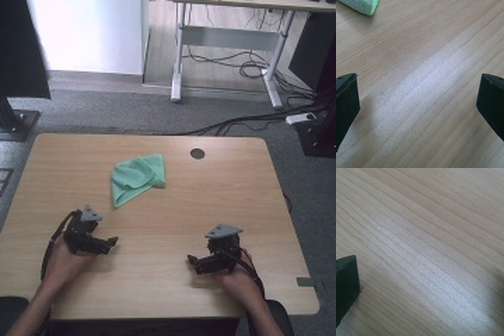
Between the surface at [467, 57] and the surface at [374, 157], the one lying at greater depth is the surface at [467, 57].
From the viewpoint of this photo, the surface at [337, 50] is 0.12 m away.
In the real scene, the surface at [467, 57] and the surface at [355, 28] are separated by 0.10 m, point to point.
